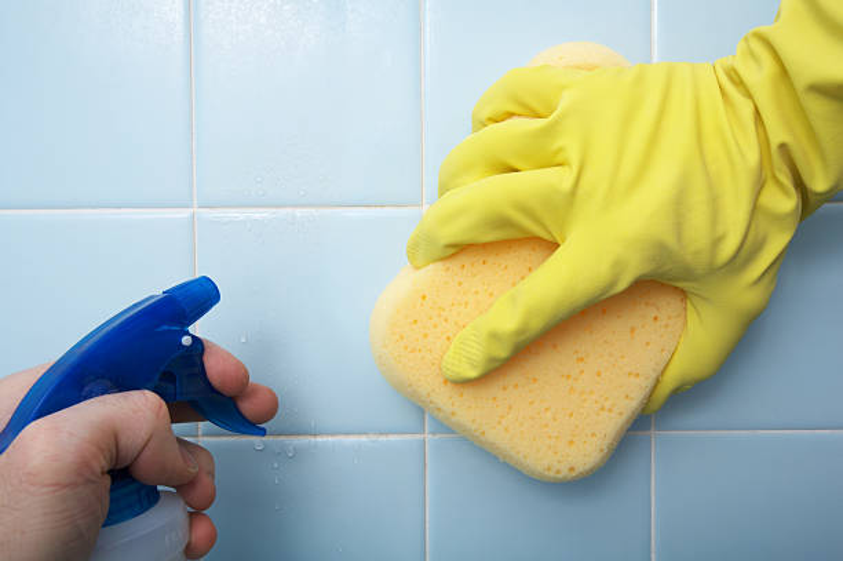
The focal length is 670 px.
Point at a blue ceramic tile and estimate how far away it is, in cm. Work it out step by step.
Pixel: (309, 309)
Edges: (267, 212), (358, 430)
Apparent size = √((358 − 267)² + (430 − 212)²) = 236 px
Physical size ≈ 11.6 cm
Distance from the camera = focal length × physical size / apparent size = 670 × 11.6 / 236 = 32.9 cm
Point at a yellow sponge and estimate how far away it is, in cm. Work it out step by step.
Pixel: (540, 379)
Edges: (372, 324), (650, 390)
Apparent size = √((650 − 372)² + (390 − 324)²) = 286 px
Physical size ≈ 12.6 cm
Distance from the camera = focal length × physical size / apparent size = 670 × 12.6 / 286 = 29.5 cm
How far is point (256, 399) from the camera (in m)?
0.293
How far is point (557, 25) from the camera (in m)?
0.328
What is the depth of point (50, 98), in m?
0.330
